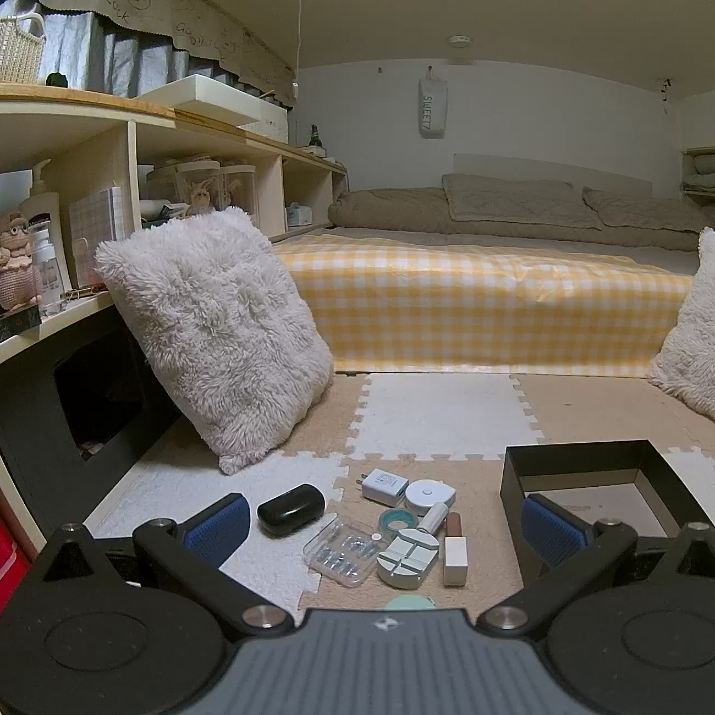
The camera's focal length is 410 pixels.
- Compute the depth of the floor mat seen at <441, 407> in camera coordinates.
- The depth is 69 centimeters.
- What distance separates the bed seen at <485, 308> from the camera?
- Estimated at 73 centimeters.
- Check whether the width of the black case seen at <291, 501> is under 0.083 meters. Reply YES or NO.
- YES
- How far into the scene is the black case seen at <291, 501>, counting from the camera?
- The black case seen at <291, 501> sits about 44 centimeters away.
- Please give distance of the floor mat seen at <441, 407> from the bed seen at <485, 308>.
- About 21 centimeters apart.
